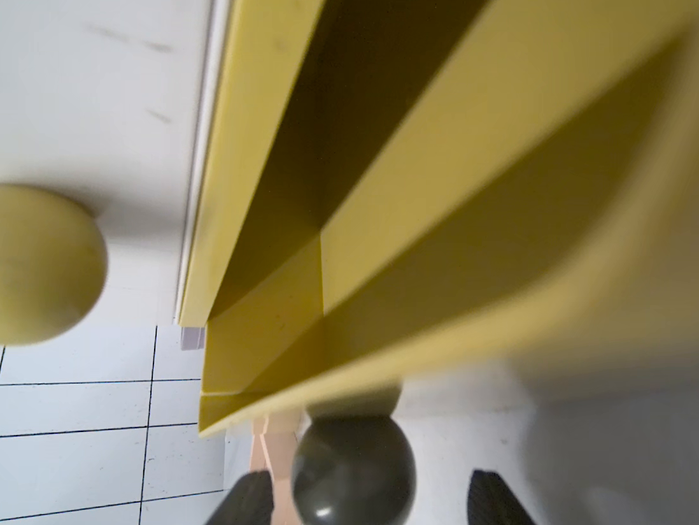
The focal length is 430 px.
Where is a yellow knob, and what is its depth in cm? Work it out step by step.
Position in the image: (13, 246)
Endpoints: (12, 185), (12, 344)
Size in the image = 344 - 185 = 159 px
Physical size ≈ 2.6 cm
Distance = focal length · physical size / size in the image = 430 · 2.6 / 159 = 7.0 cm
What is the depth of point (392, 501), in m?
0.090
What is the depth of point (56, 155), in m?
0.072
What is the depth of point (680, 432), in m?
0.071
